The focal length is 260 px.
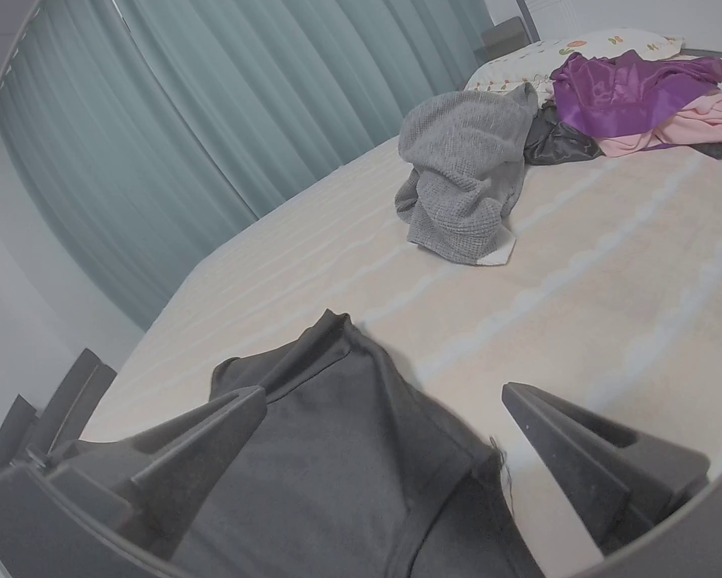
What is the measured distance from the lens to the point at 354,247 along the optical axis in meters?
0.367

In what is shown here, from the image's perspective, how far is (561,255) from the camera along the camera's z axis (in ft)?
0.547

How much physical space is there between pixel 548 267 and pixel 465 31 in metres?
1.590

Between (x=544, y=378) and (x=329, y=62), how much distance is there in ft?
4.702

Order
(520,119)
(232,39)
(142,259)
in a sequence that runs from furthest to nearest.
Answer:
1. (142,259)
2. (232,39)
3. (520,119)

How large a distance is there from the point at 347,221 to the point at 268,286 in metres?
0.181

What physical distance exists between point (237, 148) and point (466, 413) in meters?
1.492

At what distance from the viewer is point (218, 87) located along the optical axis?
985 millimetres

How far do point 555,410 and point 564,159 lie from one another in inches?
12.18

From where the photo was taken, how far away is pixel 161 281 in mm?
1631

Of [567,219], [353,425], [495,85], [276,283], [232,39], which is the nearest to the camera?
[353,425]

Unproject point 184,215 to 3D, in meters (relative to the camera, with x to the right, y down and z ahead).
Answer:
(-1.072, -0.418, 1.362)

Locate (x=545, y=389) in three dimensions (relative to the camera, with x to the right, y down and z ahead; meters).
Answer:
(0.099, 0.057, 0.118)

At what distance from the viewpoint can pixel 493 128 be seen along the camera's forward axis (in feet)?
0.763

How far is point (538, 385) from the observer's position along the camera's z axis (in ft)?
0.402

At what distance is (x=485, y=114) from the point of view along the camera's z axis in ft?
0.756

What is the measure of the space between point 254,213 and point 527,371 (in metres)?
1.515

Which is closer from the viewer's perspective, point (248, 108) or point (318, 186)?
point (318, 186)

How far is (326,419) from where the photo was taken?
169 mm

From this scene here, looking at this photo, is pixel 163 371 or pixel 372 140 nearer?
pixel 163 371

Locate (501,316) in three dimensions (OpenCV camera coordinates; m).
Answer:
(0.097, 0.021, 0.166)

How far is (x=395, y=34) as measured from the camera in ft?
2.955

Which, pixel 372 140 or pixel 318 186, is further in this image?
pixel 372 140
